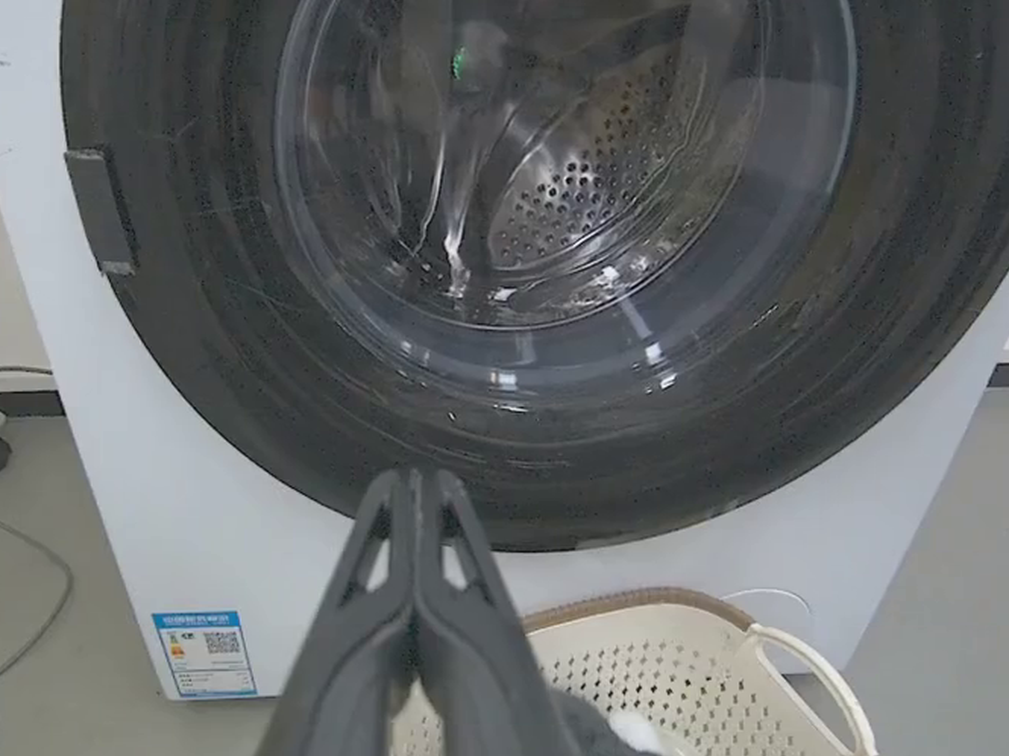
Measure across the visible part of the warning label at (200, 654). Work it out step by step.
Actual size ~ 6.8 cm
Edge pixels: (166, 656), (246, 652)
Size in pixels = sqrt((246 - 166)**2 + (656 - 652)**2) = 80 px
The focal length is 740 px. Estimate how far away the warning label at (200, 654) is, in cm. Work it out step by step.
Depth = focal length * actual size / size in pixels = 740 * 6.8 / 80 = 62.9 cm
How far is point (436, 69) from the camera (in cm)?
40.9
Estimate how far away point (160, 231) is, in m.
0.384
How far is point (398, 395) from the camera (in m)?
0.467
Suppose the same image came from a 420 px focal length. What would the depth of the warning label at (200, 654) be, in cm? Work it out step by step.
Depth = focal length * actual size / size in pixels = 420 * 6.8 / 80 = 35.7 cm
